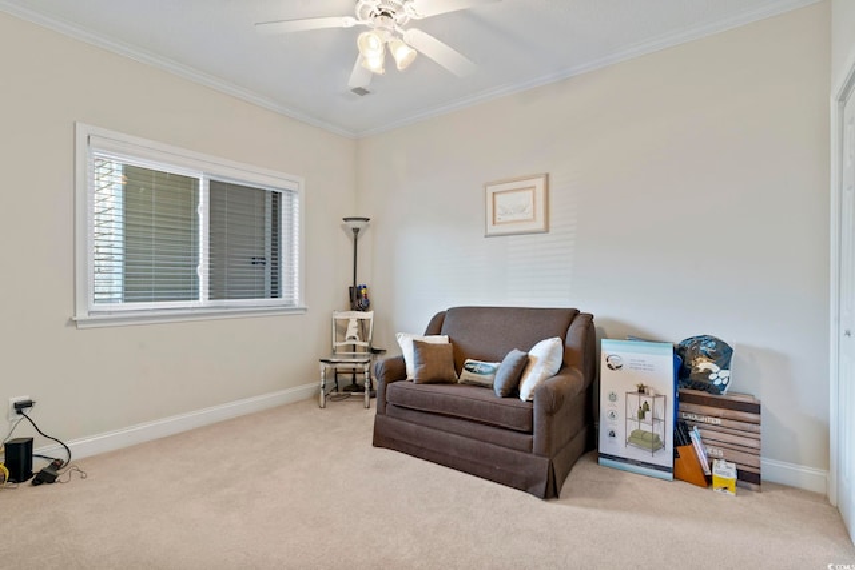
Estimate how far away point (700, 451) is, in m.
2.316
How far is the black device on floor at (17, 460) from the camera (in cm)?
226.6
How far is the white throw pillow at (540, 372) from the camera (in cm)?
248.4
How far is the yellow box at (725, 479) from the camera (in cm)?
221.3
